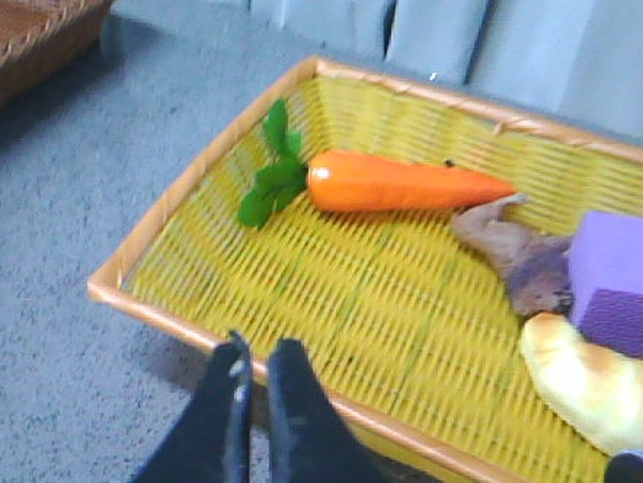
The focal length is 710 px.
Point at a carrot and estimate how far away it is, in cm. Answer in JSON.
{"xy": [348, 181], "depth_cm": 47.4}
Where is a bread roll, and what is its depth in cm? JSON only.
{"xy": [621, 402], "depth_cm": 34.9}
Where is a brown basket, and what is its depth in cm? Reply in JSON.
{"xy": [8, 6], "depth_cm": 70.1}
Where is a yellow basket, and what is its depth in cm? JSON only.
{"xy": [409, 329], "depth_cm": 42.5}
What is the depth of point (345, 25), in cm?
68.4
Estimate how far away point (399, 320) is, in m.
0.427
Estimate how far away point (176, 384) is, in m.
0.393
